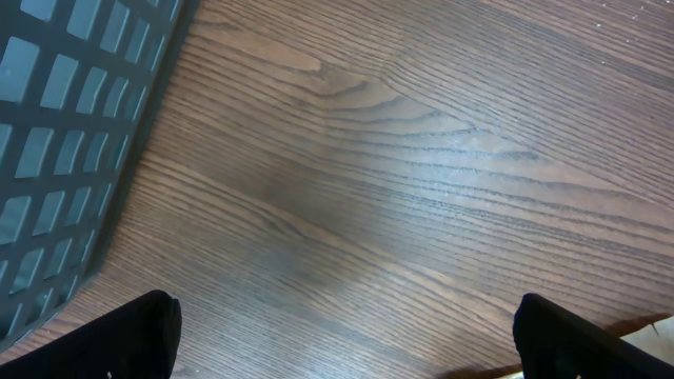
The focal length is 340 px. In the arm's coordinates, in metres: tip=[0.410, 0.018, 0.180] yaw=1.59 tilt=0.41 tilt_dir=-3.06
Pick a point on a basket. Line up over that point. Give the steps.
Basket: pixel (53, 158)
Spot straight below the gripper: (344, 221)
Gap right in the image ≈ -0.149 m
Gap up in the image ≈ 0.045 m
Image right, in the arm's axes = (cos(yaw), sin(yaw)) = (cos(1.59), sin(1.59)) = (-0.019, 1.000)
Image up, in the arm's axes = (-sin(yaw), cos(yaw)) = (-1.000, -0.019)
Move = gap right × image right + gap up × image up = -0.149 × (-0.019, 1.000) + 0.045 × (-1.000, -0.019) = (-0.042, -0.150) m
New position = tip + move = (0.410, 0.018) + (-0.042, -0.150) = (0.368, -0.132) m
Distance to move = √((-0.042)² + (-0.150)²) = 0.156 m
Already lined up (within 0.02 m)? 0.156 ≥ 0.02, so no
